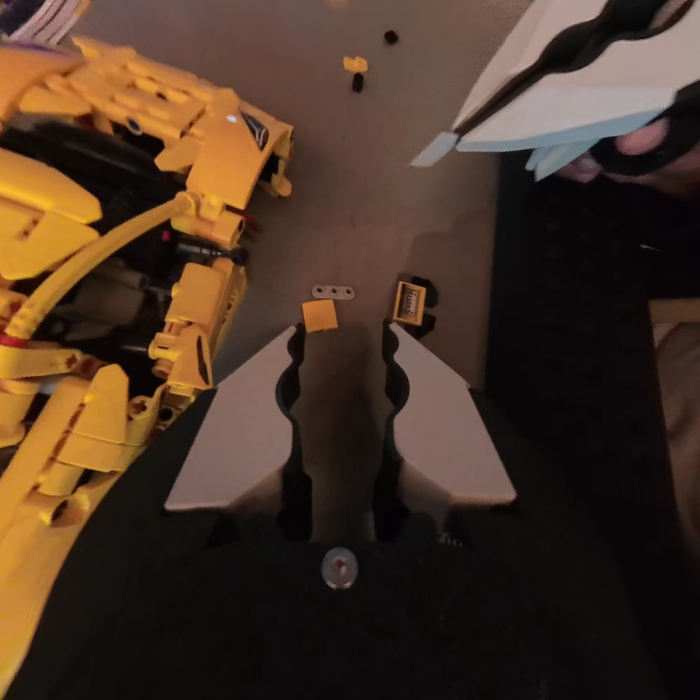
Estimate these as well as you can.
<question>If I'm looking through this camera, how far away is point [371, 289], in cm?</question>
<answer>17.7 cm.</answer>
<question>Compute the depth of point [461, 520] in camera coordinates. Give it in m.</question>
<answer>0.062 m.</answer>
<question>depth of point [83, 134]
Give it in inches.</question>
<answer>4.9 in.</answer>
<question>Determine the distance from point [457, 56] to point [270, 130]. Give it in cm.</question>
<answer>22.5 cm.</answer>
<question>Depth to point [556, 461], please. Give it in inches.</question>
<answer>5.7 in.</answer>
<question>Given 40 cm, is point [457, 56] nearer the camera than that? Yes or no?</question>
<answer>Yes.</answer>
